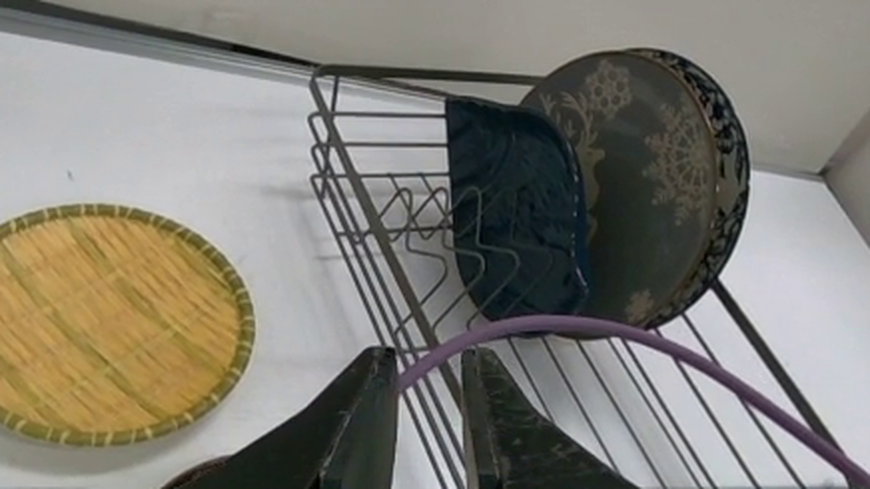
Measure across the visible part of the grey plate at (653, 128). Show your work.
True span ≈ 18.9 cm
Edges: (614, 52), (687, 305)
Span in pixels = √((687 - 614)² + (305 - 52)²) = 263 px
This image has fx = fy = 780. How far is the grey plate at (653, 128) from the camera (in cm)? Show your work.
Distance = focal length · true span / span in pixels = 780 · 18.9 / 263 = 56.1 cm
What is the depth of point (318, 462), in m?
0.089
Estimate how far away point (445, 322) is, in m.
0.593
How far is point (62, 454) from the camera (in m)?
0.423
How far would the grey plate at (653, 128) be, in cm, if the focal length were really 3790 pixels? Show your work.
Distance = focal length · true span / span in pixels = 3790 · 18.9 / 263 = 272.4 cm
